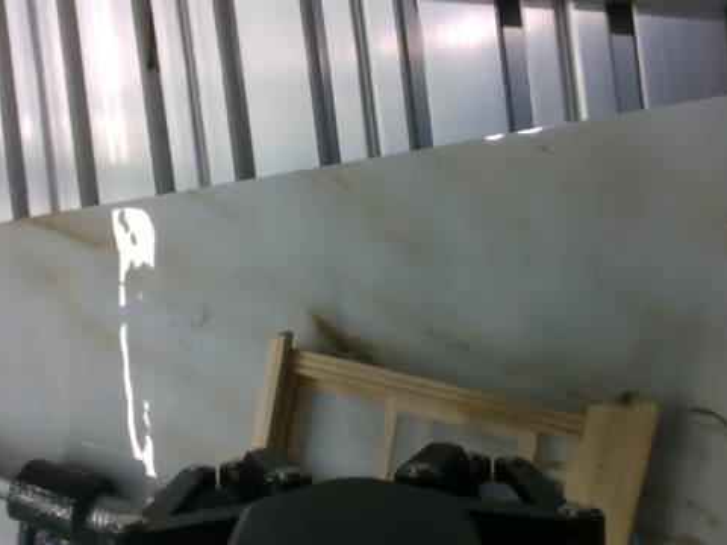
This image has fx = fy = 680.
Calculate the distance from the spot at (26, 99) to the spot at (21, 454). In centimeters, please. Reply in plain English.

As the crow flies, the spot at (26, 99) to the spot at (21, 454) is 17.3 centimeters.

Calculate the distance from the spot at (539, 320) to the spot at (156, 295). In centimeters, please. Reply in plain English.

As the crow flies, the spot at (539, 320) to the spot at (156, 295) is 17.0 centimeters.

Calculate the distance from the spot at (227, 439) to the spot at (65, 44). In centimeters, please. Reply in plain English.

As the crow flies, the spot at (227, 439) to the spot at (65, 44) is 20.0 centimeters.

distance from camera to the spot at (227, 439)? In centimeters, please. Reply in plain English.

The range from the camera to the spot at (227, 439) is 30.7 centimeters.

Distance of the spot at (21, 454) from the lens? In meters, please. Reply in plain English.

The camera is separated from the spot at (21, 454) by 0.337 meters.

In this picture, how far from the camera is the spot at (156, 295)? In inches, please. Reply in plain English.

The spot at (156, 295) has a depth from the camera of 12.4 inches.

